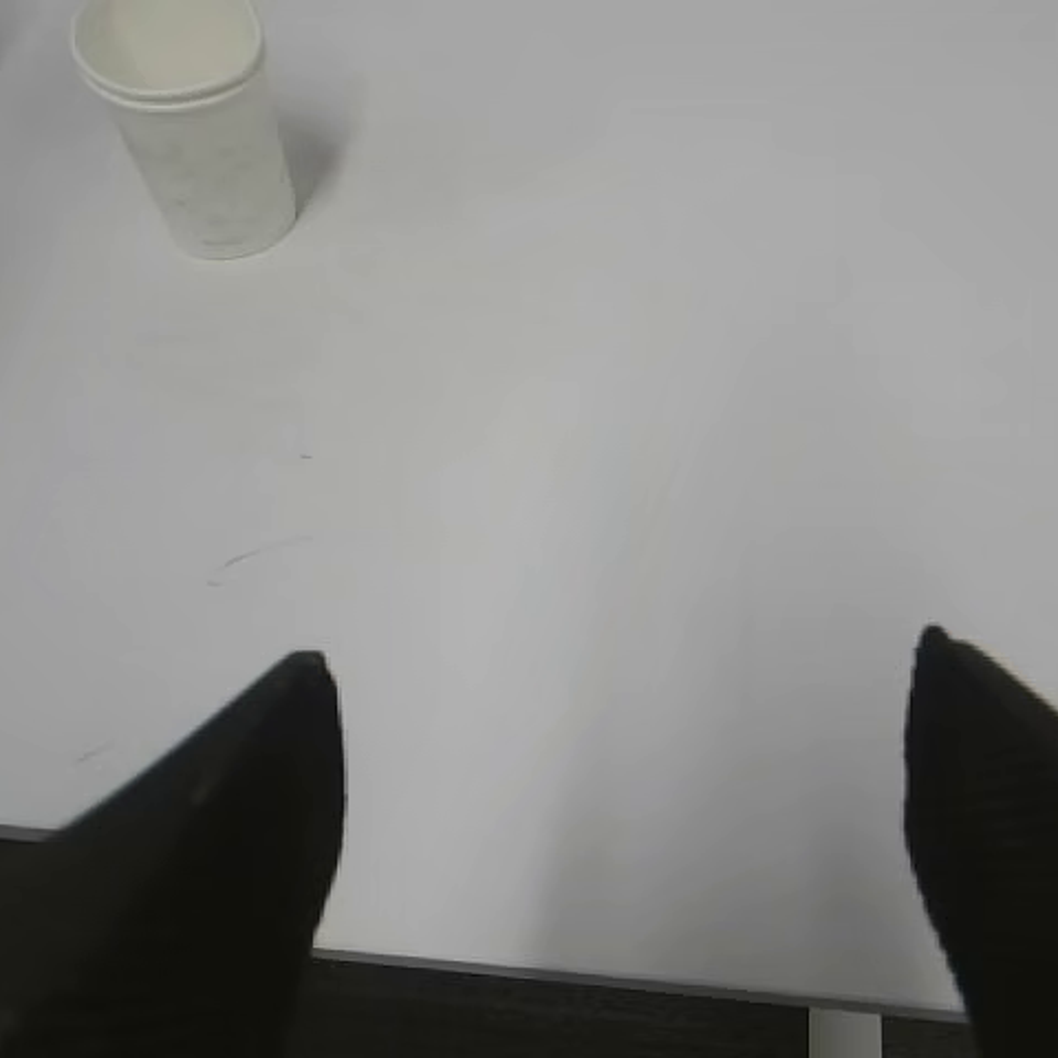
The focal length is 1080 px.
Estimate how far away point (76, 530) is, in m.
0.378
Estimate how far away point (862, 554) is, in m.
0.380
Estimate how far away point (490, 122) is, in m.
0.507
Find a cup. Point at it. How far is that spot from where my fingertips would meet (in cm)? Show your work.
Where the fingertips would meet: at (624, 715), depth ≈ 12.1 cm
Cup: at (190, 122), depth ≈ 38.4 cm
Ahead = object depth - fingertip depth = 38.4 - 12.1 = 26.3 cm
Right of the fingertips ≈ -15.5 cm
Down from the fingertips ≈ -15.5 cm
Straight-line distance = √(ahead² + right² + down²) = √(26.3² + (-15.5)² + (-15.5)²) = 34.2 cm
